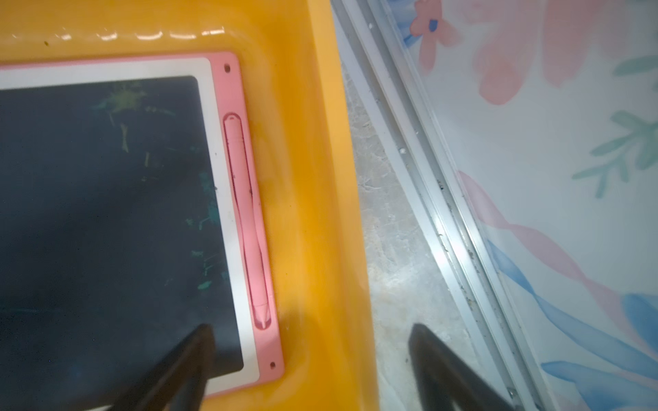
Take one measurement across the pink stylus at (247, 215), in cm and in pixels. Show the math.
Real size ≈ 12.6 cm
Opposite edges: (232, 113), (264, 328)
Apparent size = sqrt((264 - 232)^2 + (328 - 113)^2) = 217 px
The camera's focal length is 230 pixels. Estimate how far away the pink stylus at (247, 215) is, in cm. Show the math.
Distance from the camera = focal length * real size / apparent size = 230 * 12.6 / 217 = 13.4 cm
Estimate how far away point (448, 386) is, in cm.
7.0
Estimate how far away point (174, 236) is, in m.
0.136
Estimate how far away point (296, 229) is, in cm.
15.0
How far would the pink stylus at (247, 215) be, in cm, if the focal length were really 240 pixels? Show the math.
Distance from the camera = focal length * real size / apparent size = 240 * 12.6 / 217 = 13.9 cm
